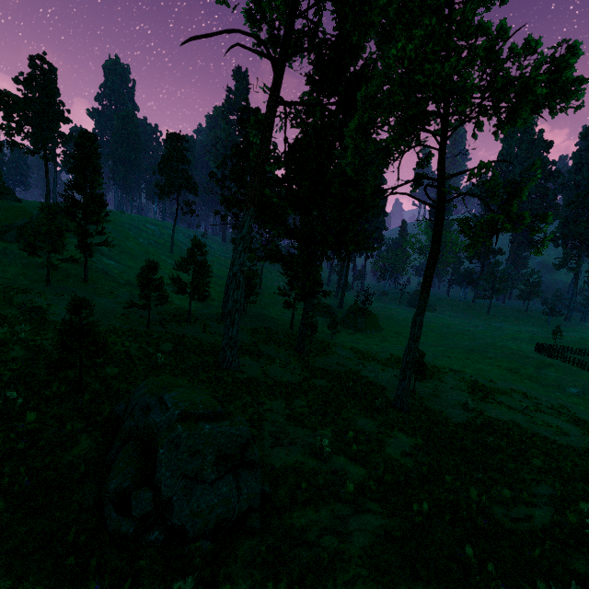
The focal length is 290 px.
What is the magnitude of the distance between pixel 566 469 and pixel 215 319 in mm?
31237

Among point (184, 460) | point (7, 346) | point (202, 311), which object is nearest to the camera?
point (184, 460)

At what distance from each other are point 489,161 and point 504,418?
19.1 metres

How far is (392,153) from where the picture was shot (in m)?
18.3

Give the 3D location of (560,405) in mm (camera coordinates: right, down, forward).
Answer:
(25614, 10661, 28312)

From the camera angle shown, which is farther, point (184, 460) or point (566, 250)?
point (566, 250)

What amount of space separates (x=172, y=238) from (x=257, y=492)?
63.9 meters

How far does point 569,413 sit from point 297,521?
31.7 metres

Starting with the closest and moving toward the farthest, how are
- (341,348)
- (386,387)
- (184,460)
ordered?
(184,460), (386,387), (341,348)

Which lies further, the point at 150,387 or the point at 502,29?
the point at 502,29

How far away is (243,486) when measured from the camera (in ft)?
24.4

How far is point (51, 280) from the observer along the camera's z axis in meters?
33.1

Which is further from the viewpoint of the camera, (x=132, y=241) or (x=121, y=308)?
(x=132, y=241)

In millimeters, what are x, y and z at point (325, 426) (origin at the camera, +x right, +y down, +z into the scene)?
(1417, 6071, 13539)

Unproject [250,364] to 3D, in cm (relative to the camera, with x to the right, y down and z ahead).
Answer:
(-321, 517, 2164)

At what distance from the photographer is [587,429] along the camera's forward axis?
877 inches

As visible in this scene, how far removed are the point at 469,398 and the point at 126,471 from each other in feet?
90.3

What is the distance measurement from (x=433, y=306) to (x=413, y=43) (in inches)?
2961

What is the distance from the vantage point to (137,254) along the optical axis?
53469 millimetres

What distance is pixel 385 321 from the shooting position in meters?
57.3

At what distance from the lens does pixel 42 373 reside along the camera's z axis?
11.7 metres

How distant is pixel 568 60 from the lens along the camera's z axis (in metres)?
12.3

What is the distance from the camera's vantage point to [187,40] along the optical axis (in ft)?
55.7
